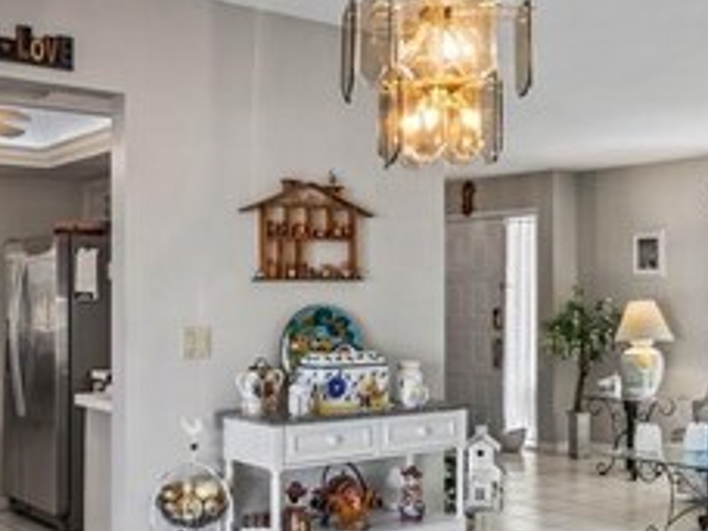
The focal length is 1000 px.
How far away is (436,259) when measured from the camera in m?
4.56

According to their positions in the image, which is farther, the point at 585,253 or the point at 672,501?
the point at 585,253

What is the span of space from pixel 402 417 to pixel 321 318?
0.54 meters

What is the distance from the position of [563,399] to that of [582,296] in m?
0.92

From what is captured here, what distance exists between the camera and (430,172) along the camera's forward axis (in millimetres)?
4514

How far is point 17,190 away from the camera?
702 centimetres

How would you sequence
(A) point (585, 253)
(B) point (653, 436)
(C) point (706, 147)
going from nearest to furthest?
(B) point (653, 436) → (C) point (706, 147) → (A) point (585, 253)

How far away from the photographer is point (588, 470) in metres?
7.80

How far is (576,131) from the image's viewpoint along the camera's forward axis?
6.82m

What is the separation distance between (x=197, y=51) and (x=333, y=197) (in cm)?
79

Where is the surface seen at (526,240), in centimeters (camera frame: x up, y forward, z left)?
(21, 907, -159)

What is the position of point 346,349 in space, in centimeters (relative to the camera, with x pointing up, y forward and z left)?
(-35, 414, 2)

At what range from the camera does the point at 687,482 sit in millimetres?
6446

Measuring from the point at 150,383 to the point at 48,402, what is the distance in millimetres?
2538

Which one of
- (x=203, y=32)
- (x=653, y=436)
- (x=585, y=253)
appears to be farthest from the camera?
(x=585, y=253)

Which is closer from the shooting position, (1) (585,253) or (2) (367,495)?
(2) (367,495)

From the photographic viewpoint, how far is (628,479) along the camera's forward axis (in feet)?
24.1

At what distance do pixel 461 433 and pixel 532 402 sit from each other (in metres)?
4.95

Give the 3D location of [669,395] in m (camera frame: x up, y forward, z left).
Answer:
(-1.06, 7.92, -2.57)

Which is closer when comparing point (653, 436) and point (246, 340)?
point (246, 340)

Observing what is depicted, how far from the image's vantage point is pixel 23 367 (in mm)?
6327

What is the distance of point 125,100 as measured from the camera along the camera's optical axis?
378 centimetres

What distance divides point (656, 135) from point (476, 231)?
273 cm
